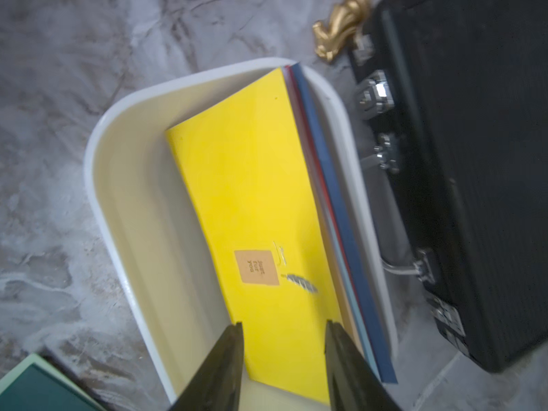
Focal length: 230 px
How far forward of the tool tip is the box at x=103, y=170, along the tool axis? [inches]
Around 2.6 inches forward.
Report fingertip-to-yellow envelope at x=245, y=198 range. [inches]
Around 3.5 inches to the yellow envelope at x=245, y=198.
Where do I need to move, side to side and up and down, to be pointing at the blue envelope at x=347, y=226? [inches]
Shift 1.6 inches right and 0.3 inches up.
I'd like to know the vertical offset, gripper frame, from my fingers' line to the box at x=103, y=170. [inches]
Just 1.7 inches up.
